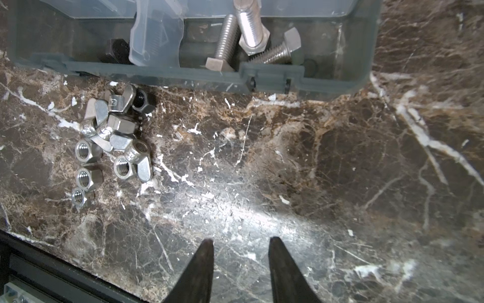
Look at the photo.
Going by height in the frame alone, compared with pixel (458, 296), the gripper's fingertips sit higher.
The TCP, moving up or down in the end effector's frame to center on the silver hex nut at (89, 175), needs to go 2.0cm down.
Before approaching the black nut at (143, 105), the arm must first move 9.5cm left and 4.8cm up.
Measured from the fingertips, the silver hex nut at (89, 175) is 19.4cm away.
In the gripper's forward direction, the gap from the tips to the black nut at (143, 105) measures 11.0cm.
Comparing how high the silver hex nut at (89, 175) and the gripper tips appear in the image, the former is higher.
